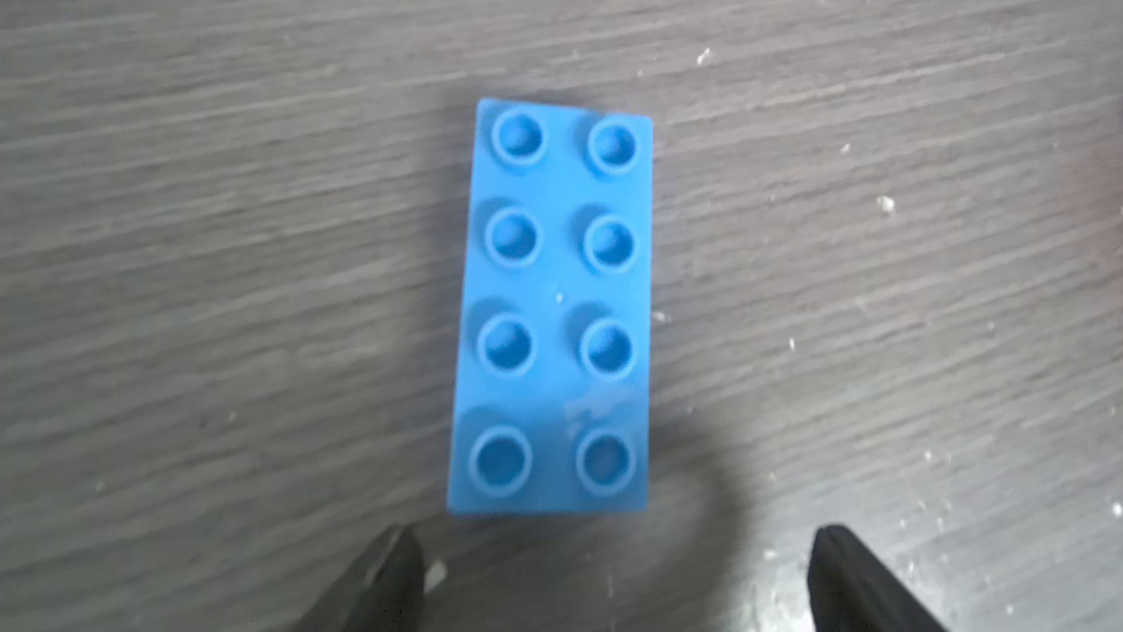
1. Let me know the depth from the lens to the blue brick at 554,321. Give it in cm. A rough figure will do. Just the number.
9
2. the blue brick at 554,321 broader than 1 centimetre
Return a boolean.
true
